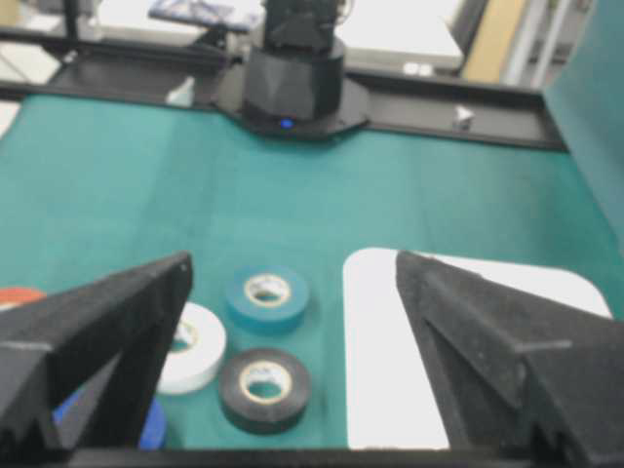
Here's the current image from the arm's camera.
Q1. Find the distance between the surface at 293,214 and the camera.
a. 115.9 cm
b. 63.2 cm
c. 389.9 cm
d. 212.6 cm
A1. b

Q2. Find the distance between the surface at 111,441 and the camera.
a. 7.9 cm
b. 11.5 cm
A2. b

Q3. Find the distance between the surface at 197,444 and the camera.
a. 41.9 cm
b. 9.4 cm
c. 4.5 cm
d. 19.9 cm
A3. a

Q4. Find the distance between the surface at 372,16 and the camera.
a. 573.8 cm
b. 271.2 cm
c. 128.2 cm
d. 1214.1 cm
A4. c

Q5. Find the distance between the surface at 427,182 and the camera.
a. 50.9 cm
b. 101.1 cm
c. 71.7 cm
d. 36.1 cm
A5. c

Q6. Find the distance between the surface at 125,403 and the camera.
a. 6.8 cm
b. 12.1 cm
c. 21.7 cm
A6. b

